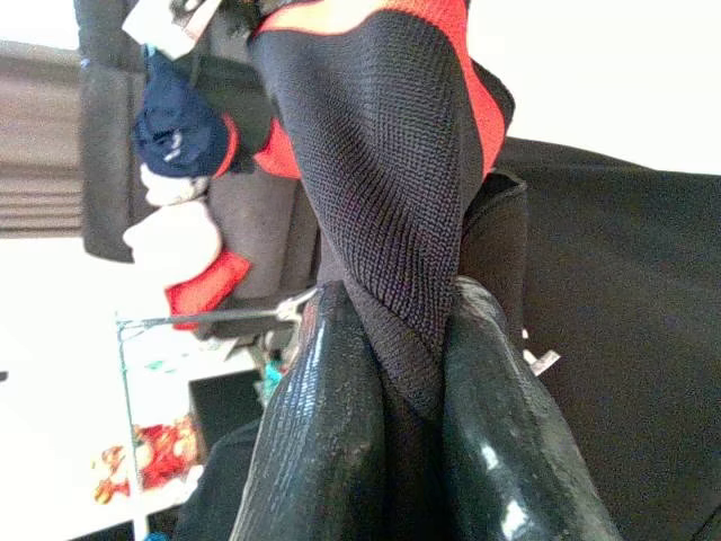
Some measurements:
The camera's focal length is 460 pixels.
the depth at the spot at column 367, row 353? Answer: Around 6.5 cm
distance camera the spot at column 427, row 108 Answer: Around 7.6 cm
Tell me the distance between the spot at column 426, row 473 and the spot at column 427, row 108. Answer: Around 5.7 cm
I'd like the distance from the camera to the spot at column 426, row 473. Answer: Around 6.3 cm
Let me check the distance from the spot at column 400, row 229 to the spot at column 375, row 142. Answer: Around 1.8 cm
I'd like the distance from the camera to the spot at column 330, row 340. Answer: Around 6.5 cm
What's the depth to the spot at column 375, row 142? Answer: Around 7.8 cm
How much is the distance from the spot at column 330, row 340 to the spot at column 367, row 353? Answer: Around 0.6 cm
